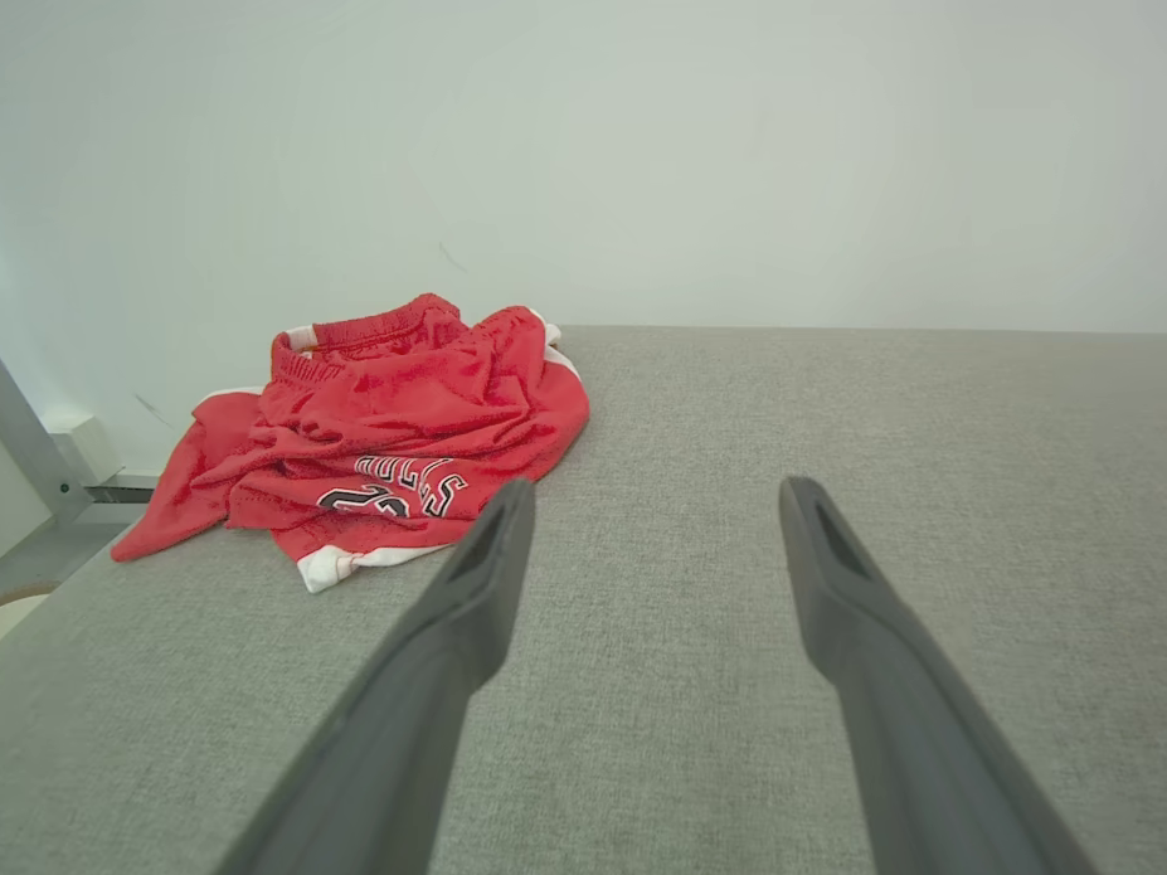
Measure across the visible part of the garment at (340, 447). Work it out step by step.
Physical span ≈ 23.9 cm
Edges: (144, 515), (575, 367)
Span in the image = sqrt((575 - 144)^2 + (515 - 367)^2) = 456 px
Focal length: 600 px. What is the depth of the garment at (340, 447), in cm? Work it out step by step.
Distance = focal length * physical span / span in the image = 600 * 23.9 / 456 = 31.4 cm
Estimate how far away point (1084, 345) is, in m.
0.403
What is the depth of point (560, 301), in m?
0.635
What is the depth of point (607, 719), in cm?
19.7
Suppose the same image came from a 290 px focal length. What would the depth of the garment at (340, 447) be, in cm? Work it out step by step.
Distance = focal length * physical span / span in the image = 290 * 23.9 / 456 = 15.2 cm
